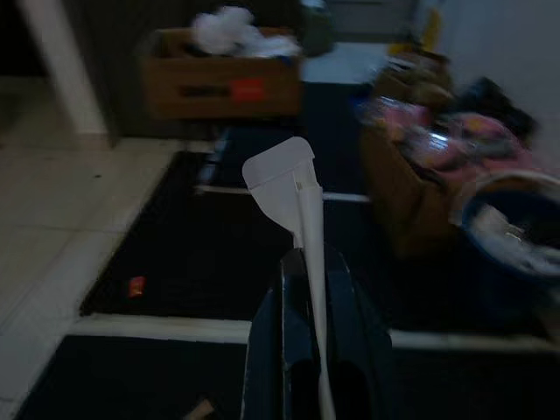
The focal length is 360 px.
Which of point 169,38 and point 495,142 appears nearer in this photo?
point 495,142

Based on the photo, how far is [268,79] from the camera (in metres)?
1.013

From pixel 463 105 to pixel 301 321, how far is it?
128.2 centimetres

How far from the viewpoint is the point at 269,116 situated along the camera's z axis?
1.097m

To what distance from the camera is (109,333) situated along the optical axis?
935mm

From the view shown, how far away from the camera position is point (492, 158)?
3.086ft

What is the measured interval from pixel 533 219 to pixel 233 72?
2.831ft

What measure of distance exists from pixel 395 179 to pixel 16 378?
1111 millimetres

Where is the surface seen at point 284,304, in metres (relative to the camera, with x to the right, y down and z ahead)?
(0.001, 0.020, 0.074)

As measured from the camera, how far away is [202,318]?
3.139 ft

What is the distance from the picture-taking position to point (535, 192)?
91.4 cm

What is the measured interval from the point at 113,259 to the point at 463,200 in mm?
1046

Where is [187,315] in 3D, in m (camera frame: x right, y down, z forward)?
(-0.251, 0.296, 0.971)

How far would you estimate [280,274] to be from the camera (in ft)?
0.268

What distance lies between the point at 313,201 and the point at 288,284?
0.93 inches

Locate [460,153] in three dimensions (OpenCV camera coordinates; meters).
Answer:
(0.491, -0.143, 0.976)

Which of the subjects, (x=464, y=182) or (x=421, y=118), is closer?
(x=464, y=182)

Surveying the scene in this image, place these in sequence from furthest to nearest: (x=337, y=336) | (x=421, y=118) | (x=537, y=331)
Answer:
1. (x=421, y=118)
2. (x=537, y=331)
3. (x=337, y=336)

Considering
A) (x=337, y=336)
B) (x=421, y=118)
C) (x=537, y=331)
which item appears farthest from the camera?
(x=421, y=118)

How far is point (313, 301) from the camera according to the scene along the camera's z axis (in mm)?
76

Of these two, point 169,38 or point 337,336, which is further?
point 169,38

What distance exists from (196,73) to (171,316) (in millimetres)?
664

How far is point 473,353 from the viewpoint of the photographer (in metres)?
0.883
